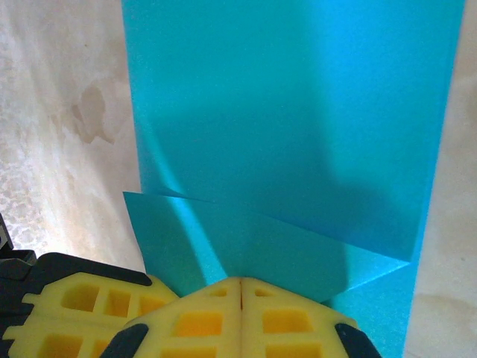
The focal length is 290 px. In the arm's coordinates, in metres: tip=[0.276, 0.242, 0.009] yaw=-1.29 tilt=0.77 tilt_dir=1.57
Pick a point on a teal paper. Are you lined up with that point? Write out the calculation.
Teal paper: pixel (288, 115)
Spot straight below the gripper: (243, 291)
Gap right in the picture ≈ 0.016 m
Gap up in the picture ≈ 0.055 m
Picture right, in the arm's axes = (cos(yaw), sin(yaw)) = (cos(-1.29), sin(-1.29)) = (0.277, -0.961)
Picture up, in the arm's axes = (-sin(yaw), cos(yaw)) = (0.961, 0.277)
Move = gap right × picture right + gap up × picture up = 0.016 × (0.277, -0.961) + 0.055 × (0.961, 0.277) = (0.057, 0.000) m
New position = tip + move = (0.276, 0.242) + (0.057, 0.000) = (0.333, 0.242) m
Length of the move = √(0.057² + 0.000²) = 0.057 m
Lined up (within 0.02 m)? 0.057 ≥ 0.02, so no
